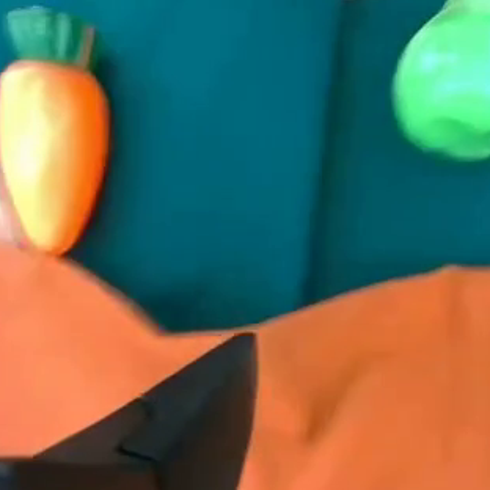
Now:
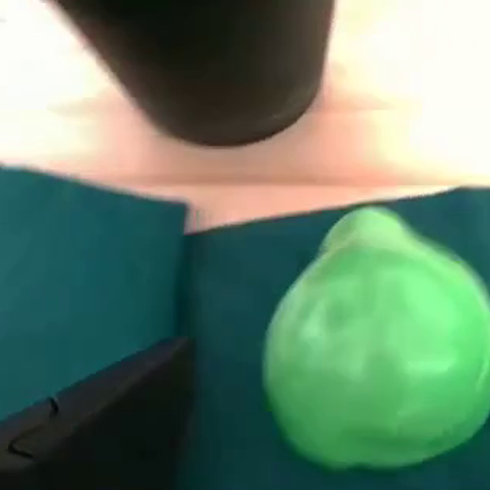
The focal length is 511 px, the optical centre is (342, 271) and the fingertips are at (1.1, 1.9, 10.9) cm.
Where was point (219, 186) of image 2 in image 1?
out of view
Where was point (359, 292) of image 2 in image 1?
[459, 33]
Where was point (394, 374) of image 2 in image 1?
[471, 89]
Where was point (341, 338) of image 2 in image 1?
[442, 61]
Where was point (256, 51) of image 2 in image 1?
out of view
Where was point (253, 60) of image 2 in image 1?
out of view
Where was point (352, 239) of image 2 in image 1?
[462, 3]
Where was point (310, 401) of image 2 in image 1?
[415, 100]
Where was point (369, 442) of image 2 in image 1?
[449, 130]
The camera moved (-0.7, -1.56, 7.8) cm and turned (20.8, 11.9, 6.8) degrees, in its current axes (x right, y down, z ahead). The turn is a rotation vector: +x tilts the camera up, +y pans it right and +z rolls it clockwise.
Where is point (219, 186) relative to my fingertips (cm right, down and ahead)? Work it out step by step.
In image 1: out of view, so can't triangulate
Estimated depth ≈ 15.8 cm
Right of the camera = (x - centre x) · depth / focal length = (219 - 342) · 15.8 / 511 = -3.8 cm
Down from the camera = (y - centre y) · depth / focal length = (186 - 271) · 15.8 / 511 = -2.6 cm
From the fingertips = (right, down, depth) - fingertips = (-3.8, -2.6, 15.8) - (1.1, 1.9, 10.9) = (-4.9, -4.5, 4.9) cm
Between the fingers? no
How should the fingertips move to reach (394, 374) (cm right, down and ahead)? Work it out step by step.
In image 1: (471, 89)
Lens distortion: small
Corrected for the turn = (471, 89) rotated by (-20.8, -11.9, -6.8) degrees = (347, 277)
Disparity in y = 277 - 374 = -97 px
Pixels from centre = 277 - 271 = 6 px
Depth = (focal length · move down - pixels from centre · move ahead) / disparity = (511 · (-1.56) - 6 · 7.8) / (-97) = (-797.16 - 46.8) / (-97) = -843.96 / (-97) = 8.7 cm
Right of the camera = (x - centre x) · depth / focal length = (394 - 342) · 8.7 / 511 = 0.9 cm
Down from the camera = (y - centre y) · depth / focal length = (374 - 271) · 8.7 / 511 = 1.8 cm
From the fingertips = (right, down, depth) - fingertips = (0.9, 1.8, 8.7) - (1.1, 1.9, 10.9) = (-0.2, -0.1, -2.2) cm
Between the fingers? yes
